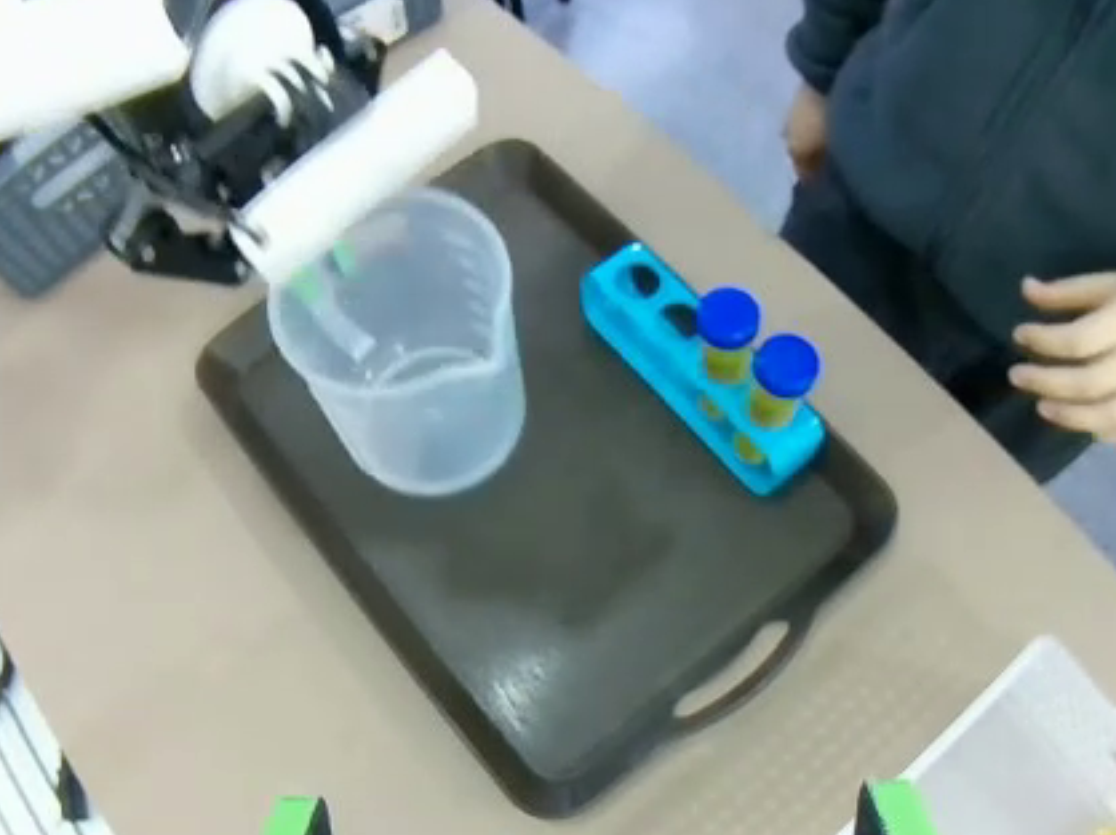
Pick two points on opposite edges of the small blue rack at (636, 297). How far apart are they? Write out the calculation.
Actual size ≈ 17.3 cm
Edges: (597, 267), (799, 469)
Size in the image = √((799 − 597)² + (469 − 267)²) = 286 px
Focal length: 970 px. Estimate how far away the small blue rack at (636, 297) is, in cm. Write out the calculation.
Distance = focal length × actual size / size in the image = 970 × 17.3 / 286 = 58.7 cm
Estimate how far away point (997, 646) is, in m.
0.556
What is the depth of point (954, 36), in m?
0.495
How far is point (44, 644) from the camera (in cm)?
58.5
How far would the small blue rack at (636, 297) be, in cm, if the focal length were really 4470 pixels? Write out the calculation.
Distance = focal length × actual size / size in the image = 4470 × 17.3 / 286 = 270.4 cm
